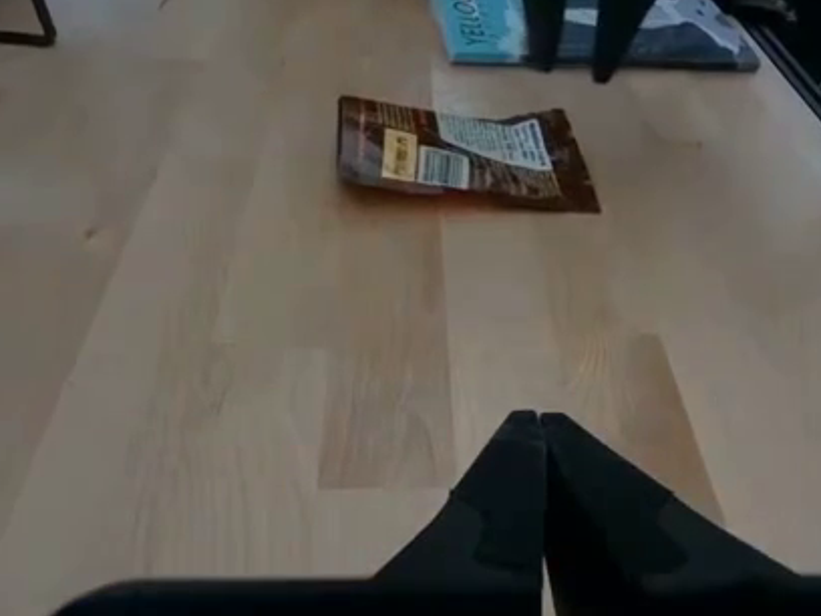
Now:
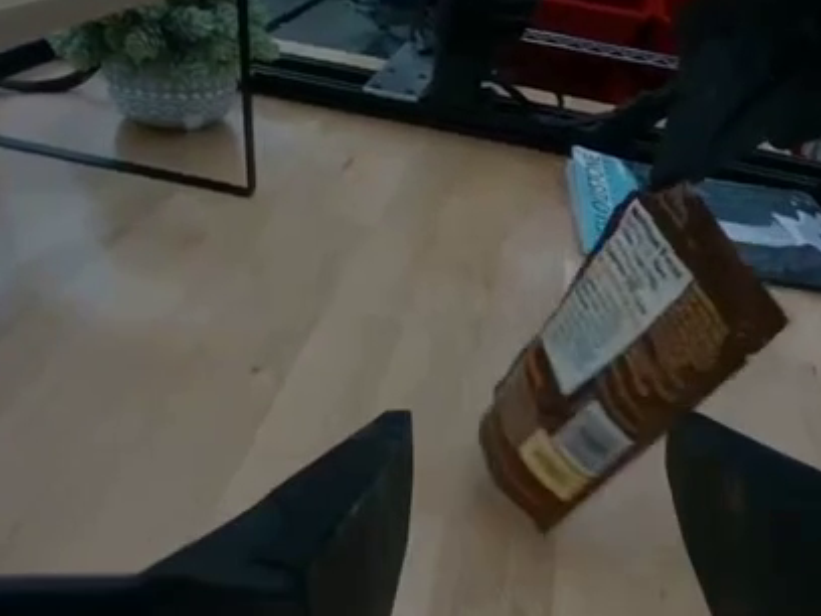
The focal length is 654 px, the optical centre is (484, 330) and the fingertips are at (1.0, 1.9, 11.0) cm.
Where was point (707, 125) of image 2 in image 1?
out of view
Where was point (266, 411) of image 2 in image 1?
[108, 277]
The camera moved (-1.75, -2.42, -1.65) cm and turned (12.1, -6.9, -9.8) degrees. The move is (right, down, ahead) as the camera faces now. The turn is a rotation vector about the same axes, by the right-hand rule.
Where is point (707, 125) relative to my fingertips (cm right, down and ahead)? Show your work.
Same point in image 1: out of view, so can't triangulate
Depth by eye ≈ 21.0 cm
Right of the camera = (x - centre x) × depth / focal length = (707 - 484) × 21.0 / 654 = 7.2 cm
Down from the camera = (y - centre y) × depth / focal length = (125 - 330) × 21.0 / 654 = -6.6 cm
Offset = (right, down, depth) - fingertips = (7.2, -6.6, 21.0) - (1.0, 1.9, 11.0) = (6.2, -8.5, 10.0) cm
Between the fingers? no
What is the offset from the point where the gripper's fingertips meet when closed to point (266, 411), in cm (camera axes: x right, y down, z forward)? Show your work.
Same point in image 1: (108, 277)
Lens distortion: small
Corrected for the turn = (108, 277) rotated by (-12.1, 6.9, 9.8) degrees = (210, 361)
Shift in x = 210 - 266 = -56 px
Pixels from centre = 210 - 484 = -274 px
Depth = (focal length × move right - pixels from centre × move ahead) / shift = (654 × (-1.75) - (-274) × (-1.65)) / (-56) = (-1144.5 - 452.1) / (-56) = -1596.6 / (-56) = 28.5 cm
Right of the camera = (x - centre x) × depth / focal length = (266 - 484) × 28.5 / 654 = -9.5 cm
Down from the camera = (y - centre y) × depth / focal length = (411 - 330) × 28.5 / 654 = 3.5 cm
Offset = (right, down, depth) - fingertips = (-9.5, 3.5, 28.5) - (1.0, 1.9, 11.0) = (-10.5, 1.6, 17.5) cm
Between the fingers? no
